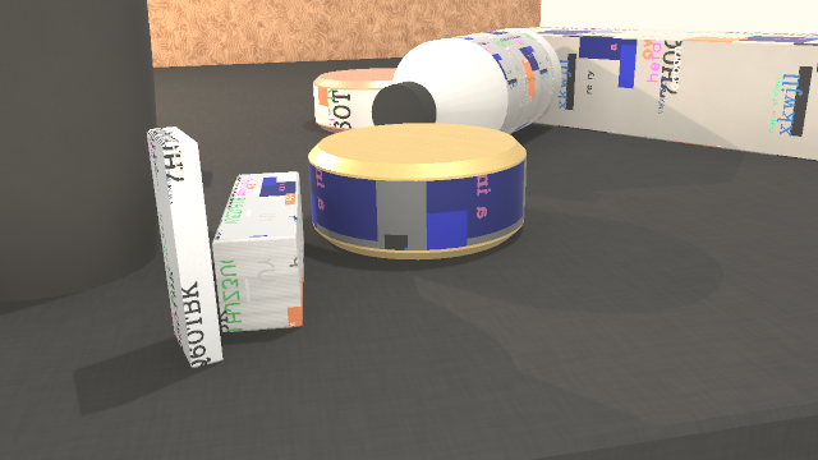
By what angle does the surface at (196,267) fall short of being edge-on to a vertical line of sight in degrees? About 0°
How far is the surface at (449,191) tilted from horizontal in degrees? About 90°
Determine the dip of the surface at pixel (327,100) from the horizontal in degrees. About 90°
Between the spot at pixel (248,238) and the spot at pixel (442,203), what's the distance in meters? About 0.08m
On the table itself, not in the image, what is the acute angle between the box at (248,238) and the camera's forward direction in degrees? About 7°
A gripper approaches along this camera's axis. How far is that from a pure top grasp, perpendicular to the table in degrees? About 71°
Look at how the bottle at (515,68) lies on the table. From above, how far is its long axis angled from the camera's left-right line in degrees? About 61°
